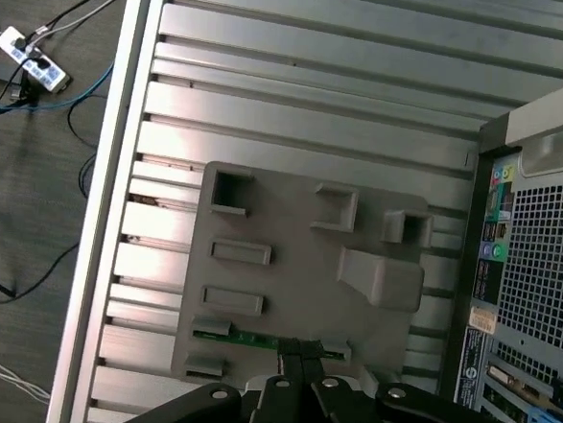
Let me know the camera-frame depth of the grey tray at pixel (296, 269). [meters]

It's roughly 0.359 meters from the lens.

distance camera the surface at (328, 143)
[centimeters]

It's roughly 37.1 centimeters from the lens.

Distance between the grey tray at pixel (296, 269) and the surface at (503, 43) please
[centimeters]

That's roughly 30.5 centimeters.

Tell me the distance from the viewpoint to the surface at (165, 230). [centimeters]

36.2 centimeters, roughly.

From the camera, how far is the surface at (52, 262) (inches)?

Roughly 45.9 inches from the viewpoint.

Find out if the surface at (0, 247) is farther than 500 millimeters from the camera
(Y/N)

Y

